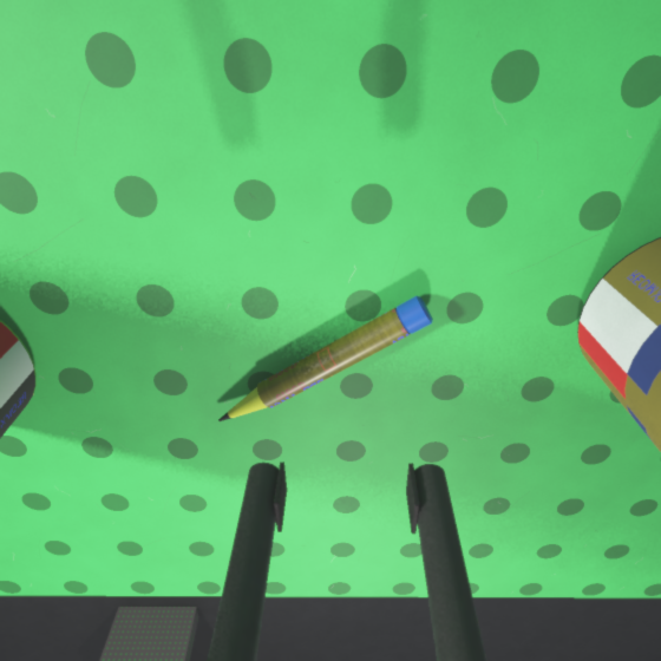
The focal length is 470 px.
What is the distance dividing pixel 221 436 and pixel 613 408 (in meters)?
0.197

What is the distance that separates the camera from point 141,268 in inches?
7.44

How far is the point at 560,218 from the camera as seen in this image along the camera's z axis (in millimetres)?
180

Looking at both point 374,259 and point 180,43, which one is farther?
point 374,259

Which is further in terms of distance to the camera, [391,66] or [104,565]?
[104,565]

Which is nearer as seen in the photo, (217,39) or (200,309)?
(217,39)

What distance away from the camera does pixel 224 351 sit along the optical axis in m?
0.211

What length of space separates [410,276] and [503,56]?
0.268 ft

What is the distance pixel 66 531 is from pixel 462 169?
293 millimetres

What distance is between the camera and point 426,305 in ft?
0.656

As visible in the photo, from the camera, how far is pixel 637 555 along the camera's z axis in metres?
0.301

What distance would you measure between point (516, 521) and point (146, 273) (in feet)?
0.813

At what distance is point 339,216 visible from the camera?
17.9cm

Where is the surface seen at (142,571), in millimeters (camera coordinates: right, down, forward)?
(-122, 156, 303)

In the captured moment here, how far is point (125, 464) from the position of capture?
249 mm

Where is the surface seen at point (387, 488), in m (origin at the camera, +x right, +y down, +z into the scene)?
(0.032, 0.088, 0.263)

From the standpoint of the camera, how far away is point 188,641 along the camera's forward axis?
140.8 cm

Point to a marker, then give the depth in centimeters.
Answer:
[335,357], 19.9 centimeters
